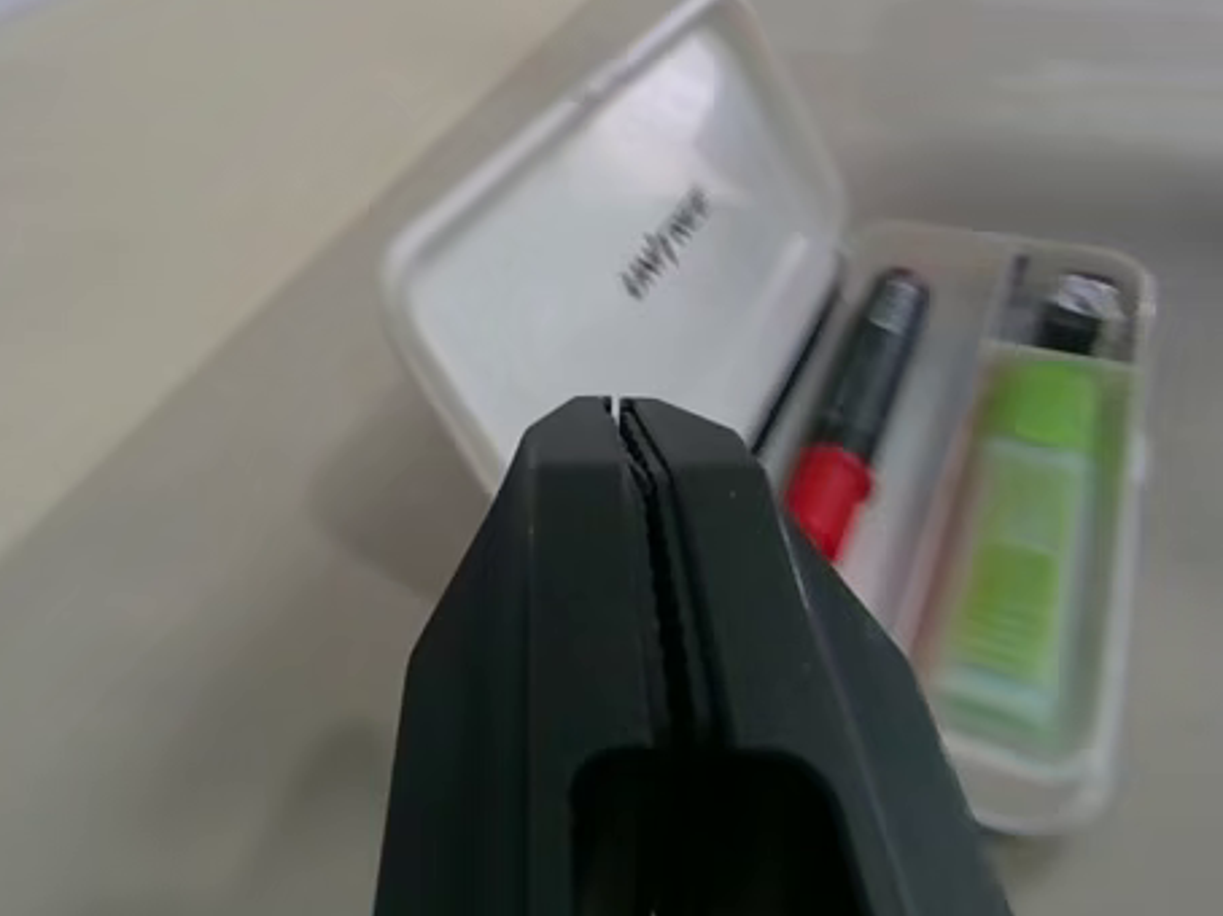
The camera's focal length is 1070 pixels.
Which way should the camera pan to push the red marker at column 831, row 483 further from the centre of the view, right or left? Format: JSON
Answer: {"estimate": "left"}
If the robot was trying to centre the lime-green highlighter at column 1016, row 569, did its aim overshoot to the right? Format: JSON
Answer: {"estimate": "no"}
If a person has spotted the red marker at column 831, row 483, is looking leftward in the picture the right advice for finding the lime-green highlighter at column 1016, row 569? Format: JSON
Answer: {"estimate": "no"}
